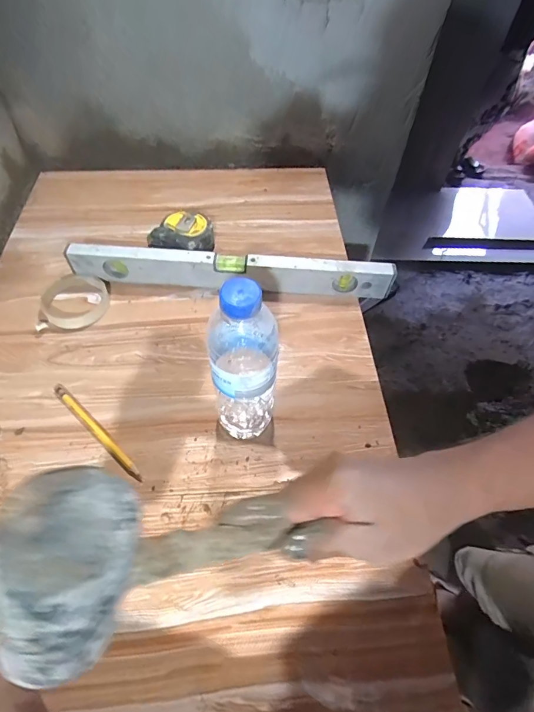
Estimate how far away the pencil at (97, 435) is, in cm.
44.7
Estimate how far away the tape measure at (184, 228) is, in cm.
60.5
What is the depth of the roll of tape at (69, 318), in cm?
54.3
